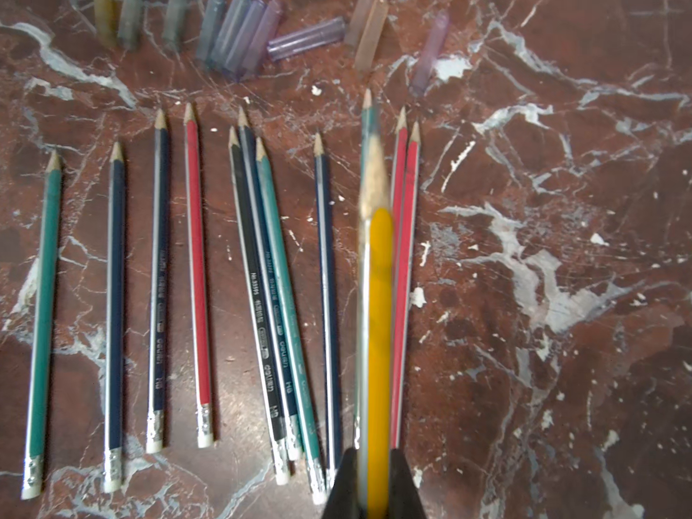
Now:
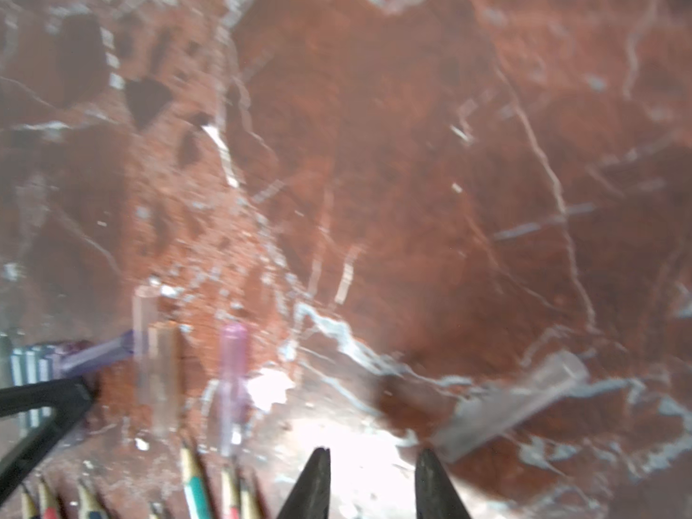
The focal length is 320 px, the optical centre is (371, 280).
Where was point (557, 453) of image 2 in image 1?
[637, 127]
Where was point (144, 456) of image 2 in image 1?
[315, 99]
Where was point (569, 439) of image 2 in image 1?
[645, 121]
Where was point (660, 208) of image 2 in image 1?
out of view
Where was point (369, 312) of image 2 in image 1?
[541, 35]
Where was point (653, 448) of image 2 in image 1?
[687, 130]
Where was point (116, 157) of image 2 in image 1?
out of view
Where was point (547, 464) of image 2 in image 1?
[630, 133]
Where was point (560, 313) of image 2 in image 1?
[654, 57]
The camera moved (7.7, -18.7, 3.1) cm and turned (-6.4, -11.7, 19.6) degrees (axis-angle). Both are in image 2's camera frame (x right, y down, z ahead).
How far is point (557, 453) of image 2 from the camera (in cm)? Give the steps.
Same point in image 1: (637, 127)
Lens distortion: small, but non-square pixels can throw off triangulation
Depth by eye ≈ 9.6 cm
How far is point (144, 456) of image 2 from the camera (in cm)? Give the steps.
Same point in image 1: (315, 99)
Lens distortion: small, but non-square pixels can throw off triangulation
Depth by eye ≈ 15.2 cm
